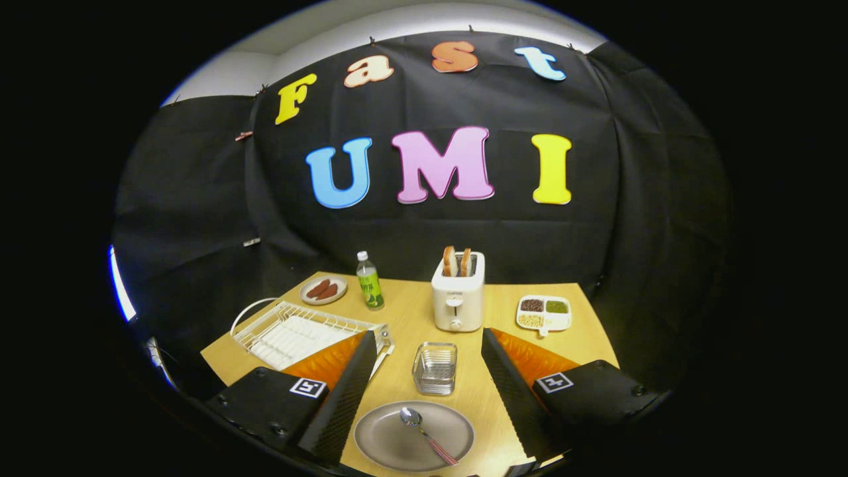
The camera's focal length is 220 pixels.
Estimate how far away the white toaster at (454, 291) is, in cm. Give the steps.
Actual size: about 11.6 cm
Edge pixels: (432, 291), (483, 291)
Apparent size = 483 - 432 = 51 px
Depth = focal length * actual size / apparent size = 220 * 11.6 / 51 = 50.0 cm
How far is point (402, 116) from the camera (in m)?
0.67
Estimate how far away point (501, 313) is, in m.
0.58
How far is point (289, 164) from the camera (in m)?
0.81
